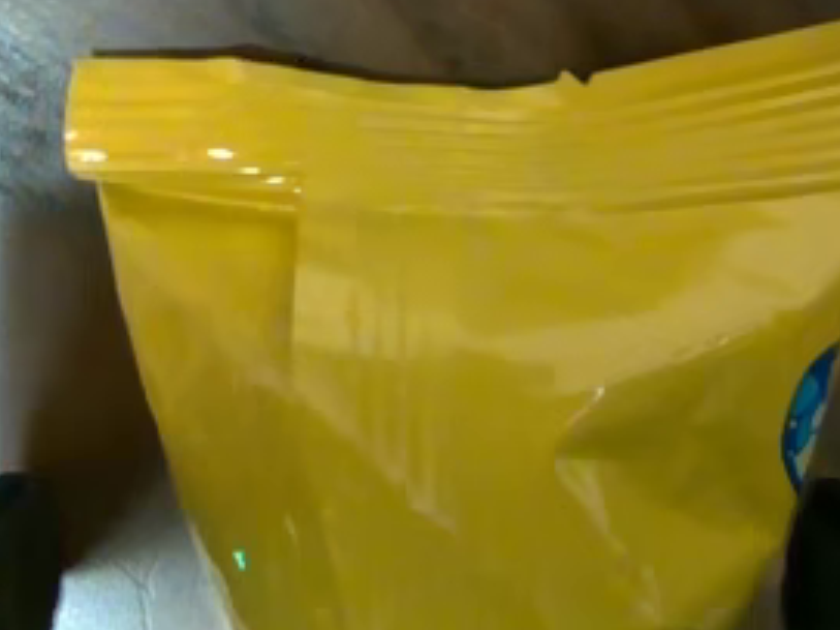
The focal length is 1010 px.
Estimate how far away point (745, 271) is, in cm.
7.4
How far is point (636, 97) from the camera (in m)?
0.084
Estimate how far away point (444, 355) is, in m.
0.071
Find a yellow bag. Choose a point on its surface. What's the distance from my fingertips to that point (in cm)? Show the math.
Where the fingertips would meet: pixel (403, 531), depth ~ 9.5 cm
Yellow bag: pixel (491, 299), depth ~ 7.3 cm
Ahead = object depth - fingertip depth = 7.3 - 9.5 = -2.2 cm
Right of the fingertips ~ 0.7 cm
Down from the fingertips ~ -2.5 cm
Distance = sqrt(ahead**2 + right**2 + down**2) = sqrt((-2.2)**2 + 0.7**2 + (-2.5)**2) = 3.4 cm
